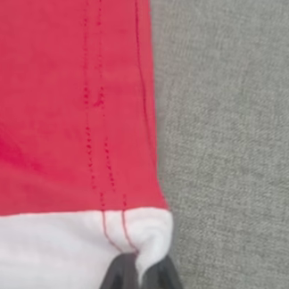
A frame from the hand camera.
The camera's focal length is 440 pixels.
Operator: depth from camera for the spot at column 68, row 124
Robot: From the lens, the spot at column 68, row 124 is about 142 millimetres away.
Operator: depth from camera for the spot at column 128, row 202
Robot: From the lens, the spot at column 128, row 202 is about 129 millimetres away.
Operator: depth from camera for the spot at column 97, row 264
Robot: From the lens, the spot at column 97, row 264 is about 120 millimetres away.
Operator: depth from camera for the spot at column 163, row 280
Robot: From the lens, the spot at column 163, row 280 is about 91 millimetres away.
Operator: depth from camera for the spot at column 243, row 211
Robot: From the lens, the spot at column 243, row 211 is about 132 millimetres away.
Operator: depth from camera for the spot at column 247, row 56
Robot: From the lens, the spot at column 247, row 56 is about 155 millimetres away.
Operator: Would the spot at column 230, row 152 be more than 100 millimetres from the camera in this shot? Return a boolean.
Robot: True
